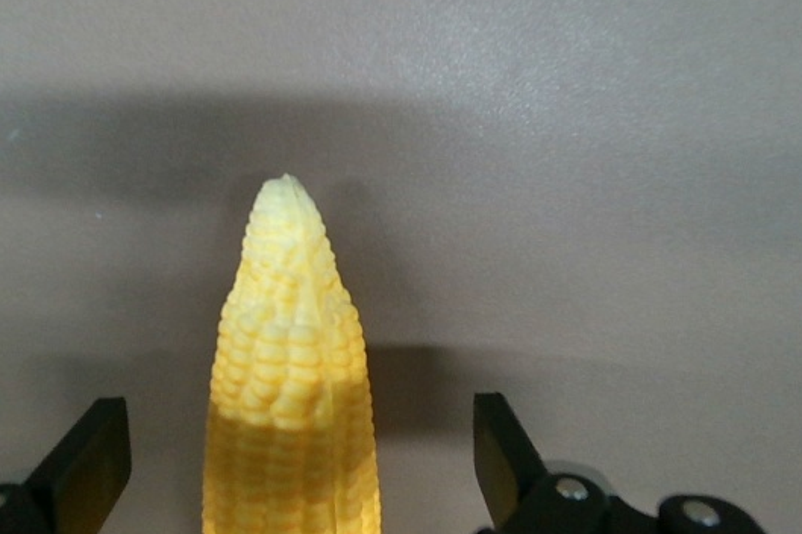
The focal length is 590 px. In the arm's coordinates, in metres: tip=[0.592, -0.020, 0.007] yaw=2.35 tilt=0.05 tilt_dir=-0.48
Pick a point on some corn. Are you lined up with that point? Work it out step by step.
Corn: at (293, 352)
Going straight down, the gripper lands at: (303, 402)
Gap right in the picture ≈ 0.001 m
Gap up in the picture ≈ 0.027 m
Picture right, in the arm's axes = (cos(yaw), sin(yaw)) = (cos(2.35), sin(2.35)) = (-0.703, 0.711)
Picture up, in the arm's axes = (-sin(yaw), cos(yaw)) = (-0.711, -0.703)
Move = gap right * picture right + gap up * picture up = 0.001 * (-0.703, 0.711) + 0.027 * (-0.711, -0.703) = (-0.020, -0.018) m
New position = tip + move = (0.592, -0.020) + (-0.020, -0.018) = (0.572, -0.038) m
Length of the move = sqrt((-0.020)^2 + (-0.018)^2) = 0.027 m
Lined up (within 0.02 m)? 0.027 >= 0.02, so no
